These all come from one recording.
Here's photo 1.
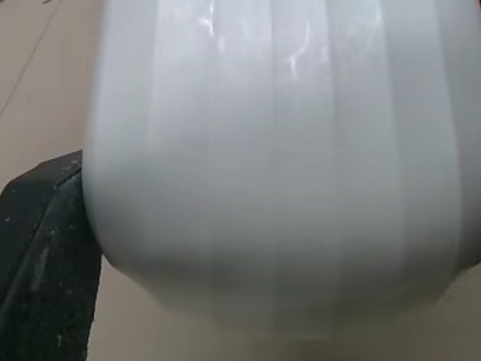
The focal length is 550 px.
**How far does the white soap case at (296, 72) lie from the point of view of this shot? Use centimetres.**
7.4 centimeters

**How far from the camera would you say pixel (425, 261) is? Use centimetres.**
7.2 centimeters

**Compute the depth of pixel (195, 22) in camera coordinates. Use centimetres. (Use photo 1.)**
7.8 centimeters

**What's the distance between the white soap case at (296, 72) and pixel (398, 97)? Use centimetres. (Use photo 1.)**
1.4 centimeters

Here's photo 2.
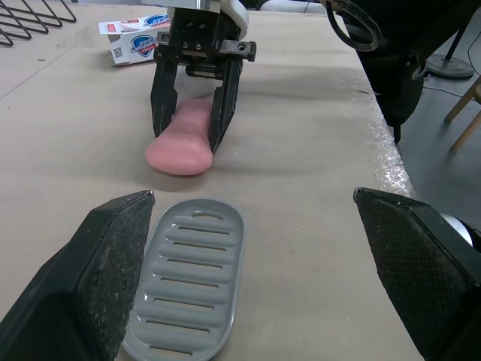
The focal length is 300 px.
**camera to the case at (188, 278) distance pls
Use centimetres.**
15.9 centimeters

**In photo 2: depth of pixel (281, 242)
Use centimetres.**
17.8 centimeters

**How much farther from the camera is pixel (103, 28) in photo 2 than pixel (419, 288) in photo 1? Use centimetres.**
26.5 centimeters

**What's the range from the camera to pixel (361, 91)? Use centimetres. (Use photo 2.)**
32.4 centimeters

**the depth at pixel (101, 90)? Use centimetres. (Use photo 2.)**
31.0 centimeters

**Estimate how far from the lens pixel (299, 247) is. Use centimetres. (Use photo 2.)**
17.5 centimeters

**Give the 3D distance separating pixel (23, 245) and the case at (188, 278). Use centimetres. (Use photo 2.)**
10.2 centimeters

